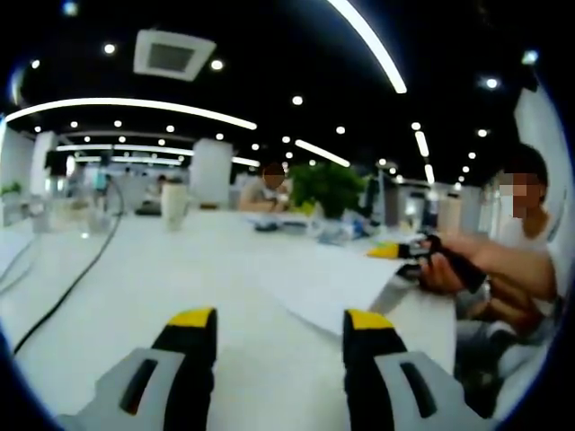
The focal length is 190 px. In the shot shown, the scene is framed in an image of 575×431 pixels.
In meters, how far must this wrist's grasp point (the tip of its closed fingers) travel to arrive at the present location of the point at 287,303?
0.09

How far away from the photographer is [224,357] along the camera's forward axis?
0.362 feet

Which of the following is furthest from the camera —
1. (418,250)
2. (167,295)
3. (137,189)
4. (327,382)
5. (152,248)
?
(137,189)

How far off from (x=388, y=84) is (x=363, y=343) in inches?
135.38

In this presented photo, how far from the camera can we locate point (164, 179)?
11.518 feet

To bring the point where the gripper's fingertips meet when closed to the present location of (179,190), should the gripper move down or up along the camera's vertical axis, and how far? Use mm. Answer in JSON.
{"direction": "up", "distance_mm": 143}

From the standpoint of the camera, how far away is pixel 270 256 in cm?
37.9

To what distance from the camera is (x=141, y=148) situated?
428.9cm

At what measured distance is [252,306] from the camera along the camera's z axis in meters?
0.19

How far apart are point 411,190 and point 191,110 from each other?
632.9 centimetres

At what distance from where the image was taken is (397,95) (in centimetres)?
229.4

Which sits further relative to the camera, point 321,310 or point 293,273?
point 293,273

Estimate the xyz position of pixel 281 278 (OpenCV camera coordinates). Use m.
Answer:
(-0.005, 0.080, 0.274)

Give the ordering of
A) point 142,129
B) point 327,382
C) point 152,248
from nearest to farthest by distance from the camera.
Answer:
point 327,382 → point 152,248 → point 142,129

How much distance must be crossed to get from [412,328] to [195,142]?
20.100 feet

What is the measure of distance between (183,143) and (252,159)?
2.26m

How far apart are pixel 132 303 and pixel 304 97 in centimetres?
387.8

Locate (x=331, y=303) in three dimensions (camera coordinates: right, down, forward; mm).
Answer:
(55, 94, 208)

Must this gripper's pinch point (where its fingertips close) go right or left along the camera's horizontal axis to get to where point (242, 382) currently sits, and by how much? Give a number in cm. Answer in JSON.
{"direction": "left", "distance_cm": 2.5}

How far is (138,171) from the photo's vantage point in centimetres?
423.2

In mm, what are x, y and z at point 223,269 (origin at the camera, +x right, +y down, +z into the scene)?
(-95, 70, 279)

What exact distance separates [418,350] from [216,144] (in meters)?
5.78

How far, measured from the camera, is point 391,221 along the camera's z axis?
2.392ft

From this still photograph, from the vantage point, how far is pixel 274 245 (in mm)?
465

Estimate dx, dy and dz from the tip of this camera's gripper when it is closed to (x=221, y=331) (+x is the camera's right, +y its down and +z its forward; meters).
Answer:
(-0.052, 0.042, 0.016)

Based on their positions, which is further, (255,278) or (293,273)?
(293,273)

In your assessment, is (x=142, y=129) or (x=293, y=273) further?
(x=142, y=129)
